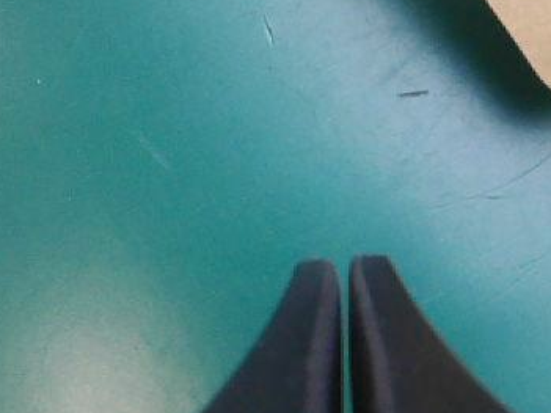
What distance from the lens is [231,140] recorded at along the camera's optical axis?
256 mm

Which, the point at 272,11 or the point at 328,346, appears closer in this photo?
the point at 328,346

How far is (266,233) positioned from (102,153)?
6.1 cm

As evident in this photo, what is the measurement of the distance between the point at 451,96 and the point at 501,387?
0.299 ft

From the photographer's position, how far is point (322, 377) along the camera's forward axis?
0.09 m

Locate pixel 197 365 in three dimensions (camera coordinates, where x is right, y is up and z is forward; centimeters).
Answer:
(-2.4, -4.9, 25.6)

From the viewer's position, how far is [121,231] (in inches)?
10.24

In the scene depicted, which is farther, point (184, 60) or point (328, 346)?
point (184, 60)

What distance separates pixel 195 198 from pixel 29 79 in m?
0.07

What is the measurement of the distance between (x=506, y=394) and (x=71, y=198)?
151 millimetres

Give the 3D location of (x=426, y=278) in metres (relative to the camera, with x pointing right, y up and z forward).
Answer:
(0.047, -0.023, 0.246)

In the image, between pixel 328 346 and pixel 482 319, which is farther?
pixel 482 319

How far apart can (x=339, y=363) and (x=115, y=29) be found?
18.9cm

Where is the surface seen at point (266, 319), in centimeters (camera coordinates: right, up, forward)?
(-0.3, -3.5, 25.3)

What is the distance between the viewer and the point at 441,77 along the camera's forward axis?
24.6cm

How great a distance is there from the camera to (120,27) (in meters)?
0.26

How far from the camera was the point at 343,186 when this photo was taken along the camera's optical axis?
9.85 inches

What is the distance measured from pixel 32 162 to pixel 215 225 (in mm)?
65

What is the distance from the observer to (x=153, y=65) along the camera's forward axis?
0.26 m

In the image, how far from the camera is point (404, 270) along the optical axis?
0.25 metres

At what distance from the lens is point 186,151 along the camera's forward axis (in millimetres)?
258
